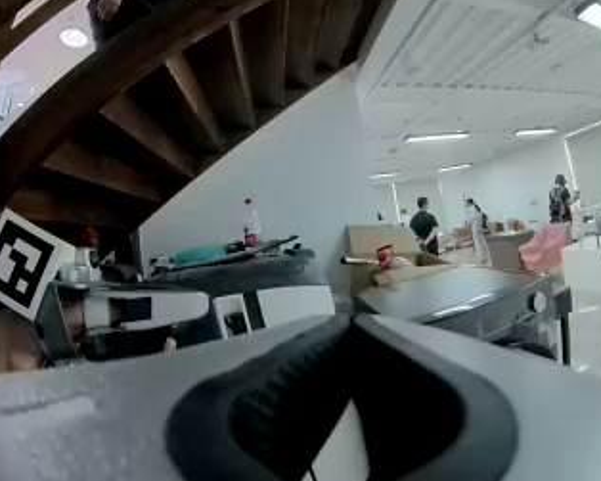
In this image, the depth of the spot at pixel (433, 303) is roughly 0.90 m.
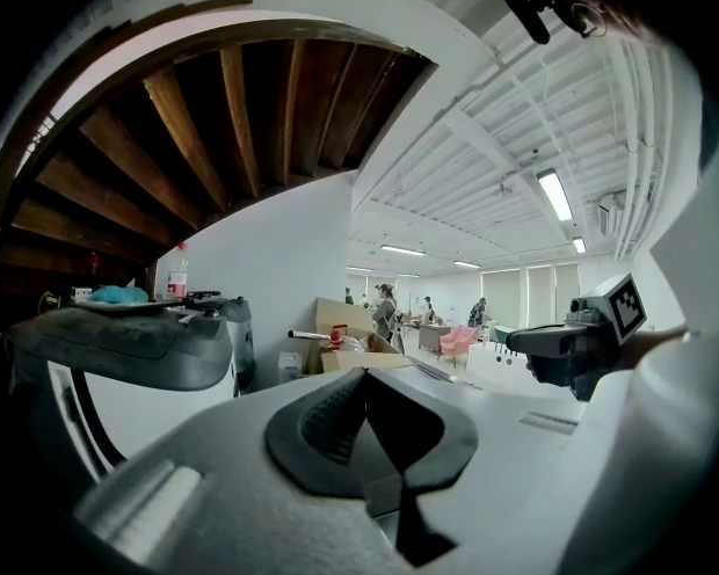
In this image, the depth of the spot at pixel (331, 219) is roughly 1.66 m.
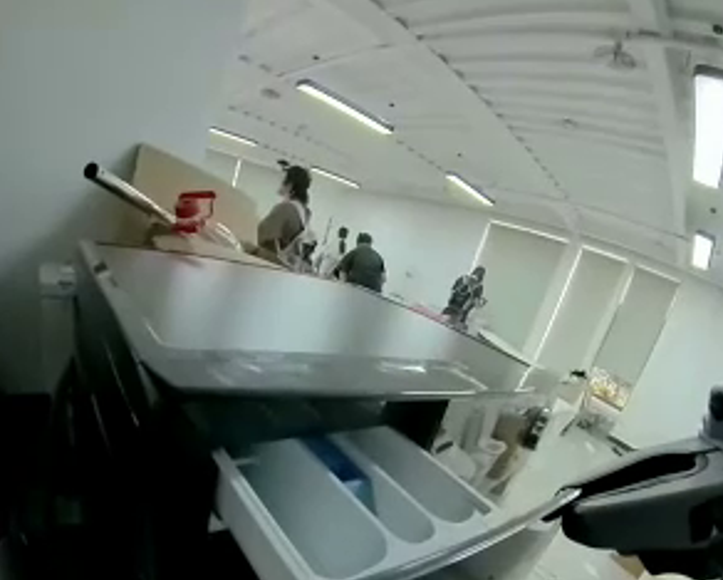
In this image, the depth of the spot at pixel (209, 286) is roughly 0.40 m.
